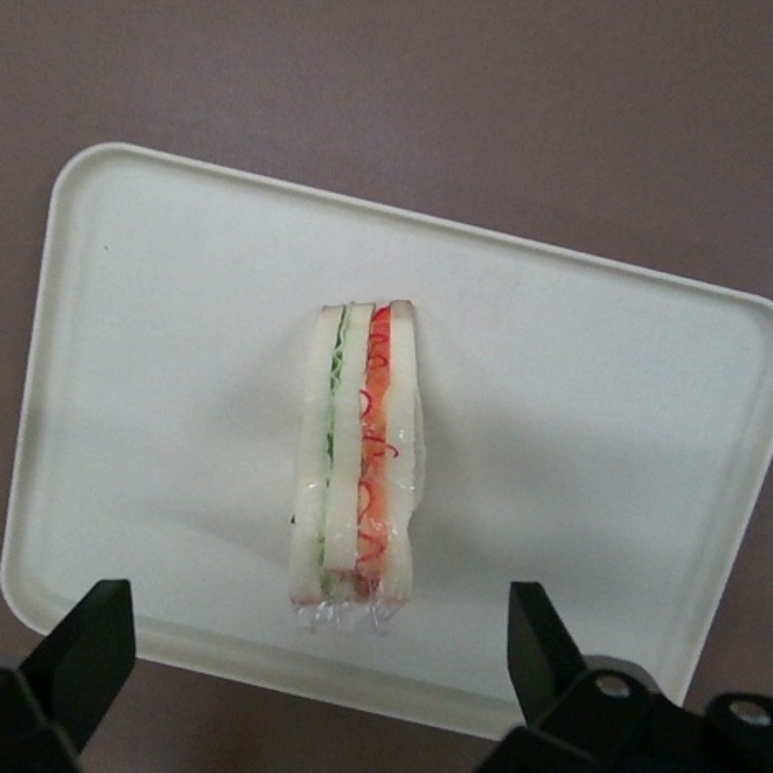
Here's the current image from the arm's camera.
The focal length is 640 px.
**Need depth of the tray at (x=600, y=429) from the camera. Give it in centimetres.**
About 33.1 centimetres.

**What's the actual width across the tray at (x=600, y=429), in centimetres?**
Around 27.0 centimetres across.

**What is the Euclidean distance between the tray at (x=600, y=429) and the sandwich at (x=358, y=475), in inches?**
Somewhere around 5.8 inches.

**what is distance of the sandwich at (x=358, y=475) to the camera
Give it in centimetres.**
Looks like 25.4 centimetres.

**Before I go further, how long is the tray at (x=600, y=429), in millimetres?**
Looks like 386 millimetres.

